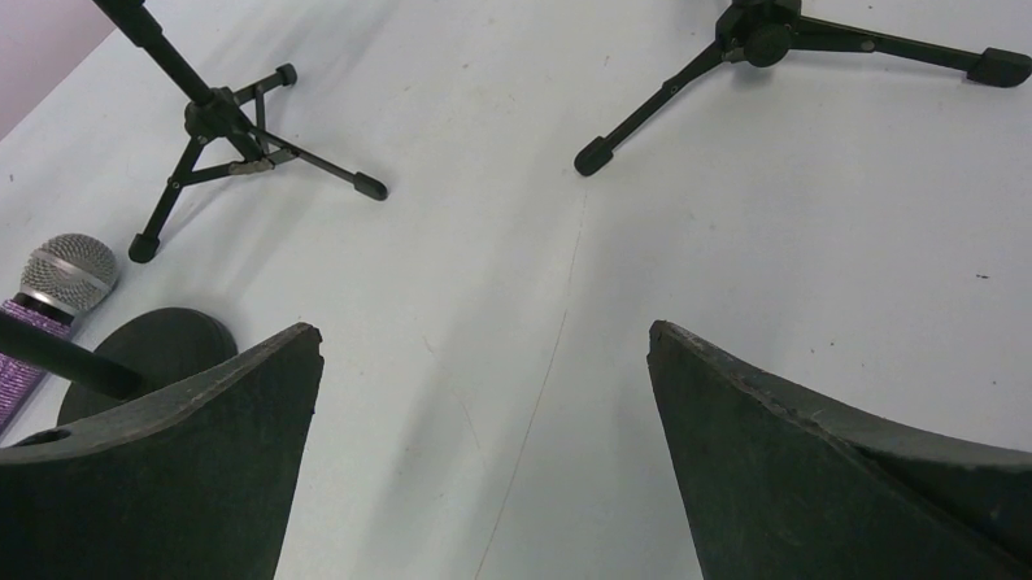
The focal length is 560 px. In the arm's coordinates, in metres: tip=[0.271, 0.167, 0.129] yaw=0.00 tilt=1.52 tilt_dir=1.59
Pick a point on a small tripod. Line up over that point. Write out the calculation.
Small tripod: at (766, 29)
Where the gripper would land: (574, 464)
Gap right in the picture ≈ 0.128 m
Gap up in the picture ≈ 0.198 m
Picture right, in the arm's axes = (cos(yaw), sin(yaw)) = (cos(0.00), sin(0.00)) = (1.000, 0.000)
Picture up, in the arm's axes = (-sin(yaw), cos(yaw)) = (0.000, 1.000)
Move = gap right · picture right + gap up · picture up = 0.128 · (1.000, 0.000) + 0.198 · (0.000, 1.000) = (0.128, 0.198) m
Target = tip + move = (0.271, 0.167) + (0.128, 0.198) = (0.399, 0.365) m
Distance to move = √(0.128² + 0.198²) = 0.236 m
Lined up to begin with (within 0.02 m)? 0.236 ≥ 0.02, so no
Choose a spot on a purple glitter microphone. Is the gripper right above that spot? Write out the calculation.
Purple glitter microphone: at (70, 274)
Where the gripper would land: (574, 464)
Gap right in the picture ≈ -0.321 m
Gap up in the picture ≈ 0.143 m
Picture right, in the arm's axes = (cos(yaw), sin(yaw)) = (cos(0.00), sin(0.00)) = (1.000, 0.000)
Picture up, in the arm's axes = (-sin(yaw), cos(yaw)) = (0.000, 1.000)
Move = gap right · picture right + gap up · picture up = -0.321 · (1.000, 0.000) + 0.143 · (0.000, 1.000) = (-0.321, 0.143) m
Target = tip + move = (0.271, 0.167) + (-0.321, 0.143) = (-0.050, 0.310) m
Distance to move = √((-0.321)² + 0.143²) = 0.351 m
Lined up (within 0.02 m)? 0.351 ≥ 0.02, so no
